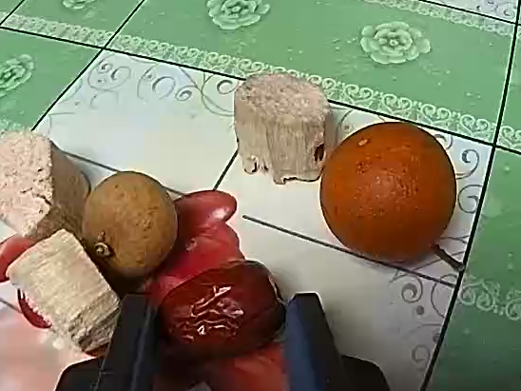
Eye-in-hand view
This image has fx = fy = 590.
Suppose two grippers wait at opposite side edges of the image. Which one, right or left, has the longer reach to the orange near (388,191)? left
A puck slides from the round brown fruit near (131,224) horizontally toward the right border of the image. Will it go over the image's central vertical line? yes
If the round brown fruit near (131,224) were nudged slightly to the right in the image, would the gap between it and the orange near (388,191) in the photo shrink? yes
